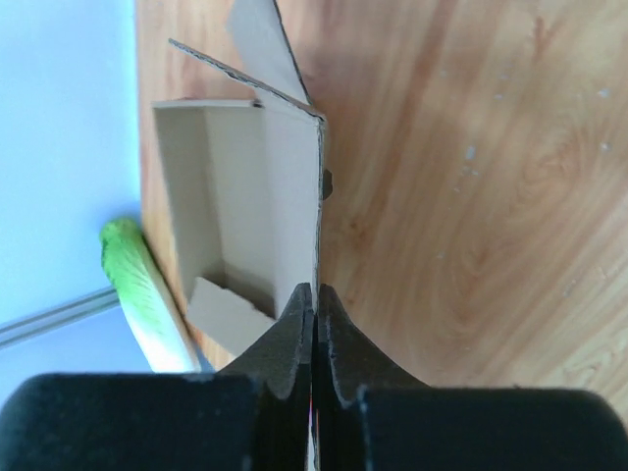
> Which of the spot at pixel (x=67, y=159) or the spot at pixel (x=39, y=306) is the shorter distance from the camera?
The spot at pixel (x=67, y=159)
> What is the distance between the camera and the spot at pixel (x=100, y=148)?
661 mm
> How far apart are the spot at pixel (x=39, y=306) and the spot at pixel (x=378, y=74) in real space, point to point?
731 mm
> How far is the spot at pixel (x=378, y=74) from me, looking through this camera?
307 mm
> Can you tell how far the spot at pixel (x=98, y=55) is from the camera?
584 mm
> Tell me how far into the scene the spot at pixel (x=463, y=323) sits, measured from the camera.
314 mm
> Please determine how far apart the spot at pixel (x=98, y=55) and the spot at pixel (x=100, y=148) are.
141 mm
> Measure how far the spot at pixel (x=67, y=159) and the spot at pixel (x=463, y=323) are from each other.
605 mm
